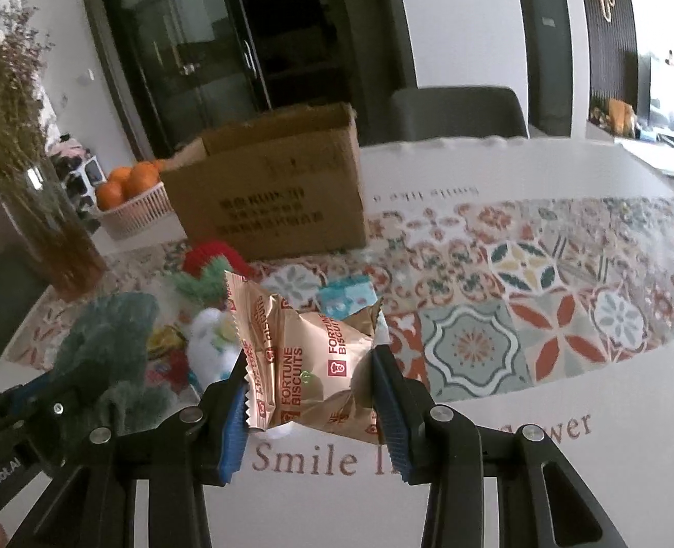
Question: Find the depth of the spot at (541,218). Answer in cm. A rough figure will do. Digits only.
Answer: 38

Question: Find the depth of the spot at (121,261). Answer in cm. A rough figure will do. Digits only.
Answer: 49

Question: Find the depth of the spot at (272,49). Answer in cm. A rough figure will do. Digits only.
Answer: 130

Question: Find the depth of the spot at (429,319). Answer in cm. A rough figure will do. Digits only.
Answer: 29

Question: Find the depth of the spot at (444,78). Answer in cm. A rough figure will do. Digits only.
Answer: 121

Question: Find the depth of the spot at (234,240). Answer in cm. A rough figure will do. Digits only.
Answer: 38

